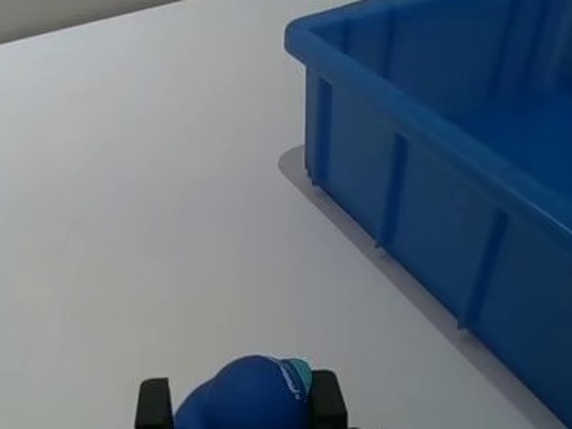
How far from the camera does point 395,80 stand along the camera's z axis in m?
0.282

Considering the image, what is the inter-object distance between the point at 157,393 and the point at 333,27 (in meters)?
0.156

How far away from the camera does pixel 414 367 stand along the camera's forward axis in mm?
211

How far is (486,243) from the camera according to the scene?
0.188 m

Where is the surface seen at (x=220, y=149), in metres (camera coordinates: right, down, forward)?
(-0.032, -0.032, 0.298)

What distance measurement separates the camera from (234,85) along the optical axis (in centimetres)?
34.3

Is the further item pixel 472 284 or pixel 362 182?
pixel 362 182

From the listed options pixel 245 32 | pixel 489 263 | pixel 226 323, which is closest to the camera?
pixel 489 263

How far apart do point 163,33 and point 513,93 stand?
0.210 m

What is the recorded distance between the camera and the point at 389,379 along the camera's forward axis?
0.207 meters

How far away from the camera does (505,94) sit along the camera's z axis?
1.084 ft

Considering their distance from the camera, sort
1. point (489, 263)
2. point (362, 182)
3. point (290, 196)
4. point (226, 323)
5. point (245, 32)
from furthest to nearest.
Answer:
point (245, 32) > point (290, 196) > point (362, 182) > point (226, 323) > point (489, 263)

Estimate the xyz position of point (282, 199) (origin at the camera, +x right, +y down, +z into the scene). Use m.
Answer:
(-0.002, -0.007, 0.273)

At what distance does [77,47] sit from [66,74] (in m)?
0.033

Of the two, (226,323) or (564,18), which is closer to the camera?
(226,323)

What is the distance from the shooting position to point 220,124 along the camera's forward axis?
0.314 meters

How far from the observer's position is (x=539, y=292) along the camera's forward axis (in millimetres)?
180

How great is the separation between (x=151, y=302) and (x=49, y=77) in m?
0.184

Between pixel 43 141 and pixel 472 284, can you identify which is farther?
pixel 43 141

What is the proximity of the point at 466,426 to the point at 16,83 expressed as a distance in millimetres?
286

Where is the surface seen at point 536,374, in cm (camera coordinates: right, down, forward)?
(7.5, 4.8, 19.7)

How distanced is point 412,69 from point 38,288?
18.6 cm

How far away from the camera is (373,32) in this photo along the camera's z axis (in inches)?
10.16
